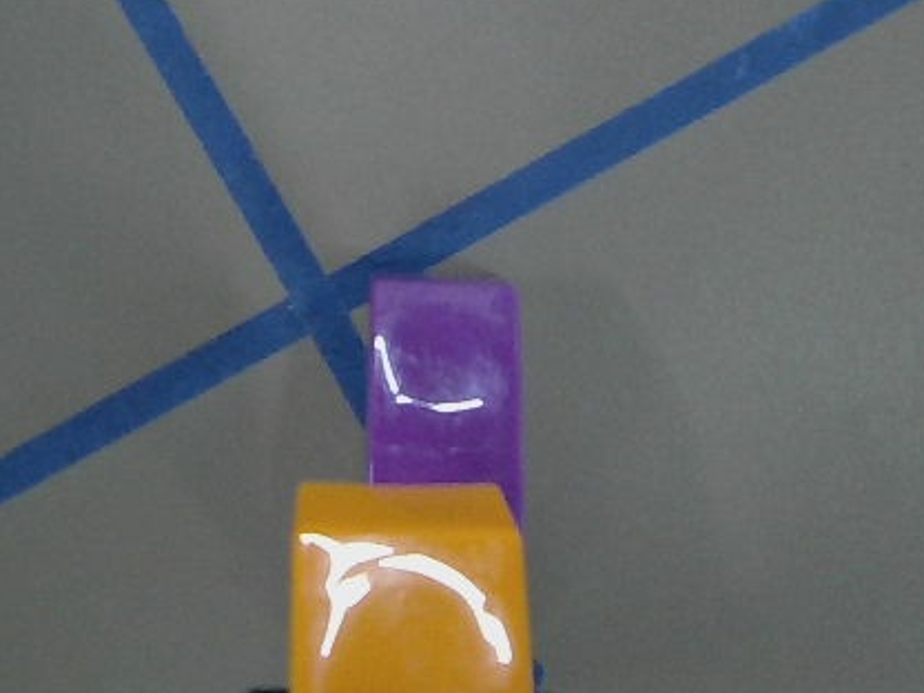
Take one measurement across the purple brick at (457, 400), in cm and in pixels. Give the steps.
Real size ≈ 3.1 cm
Endpoints: (368, 400), (521, 400)
Size in pixels = 521 - 368 = 153 px
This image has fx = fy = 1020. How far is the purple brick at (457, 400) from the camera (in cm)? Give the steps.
Depth = focal length * real size / size in pixels = 1020 * 3.1 / 153 = 20.7 cm
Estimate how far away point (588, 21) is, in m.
0.23
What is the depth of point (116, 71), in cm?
23.8
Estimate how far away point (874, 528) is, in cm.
23.0
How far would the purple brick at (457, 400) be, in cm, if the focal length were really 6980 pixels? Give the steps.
Depth = focal length * real size / size in pixels = 6980 * 3.1 / 153 = 141.4 cm
